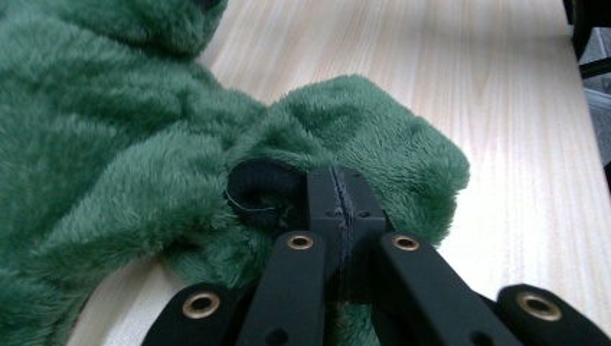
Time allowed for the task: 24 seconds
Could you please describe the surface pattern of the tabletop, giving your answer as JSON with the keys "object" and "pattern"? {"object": "tabletop", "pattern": "wood grain"}
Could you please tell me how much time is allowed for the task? 24 seconds
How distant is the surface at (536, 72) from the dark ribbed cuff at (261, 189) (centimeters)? 20.4cm
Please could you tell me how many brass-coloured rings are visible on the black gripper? There are four brass-coloured rings visible.
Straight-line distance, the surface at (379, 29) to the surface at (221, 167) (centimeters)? 15.7cm
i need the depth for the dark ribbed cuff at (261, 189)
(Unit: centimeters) 10.2cm
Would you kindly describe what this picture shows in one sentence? A black gripper is positioned over a fuzzy green fabric item with a dark ribbed part, lying on a pale wood-grain table.
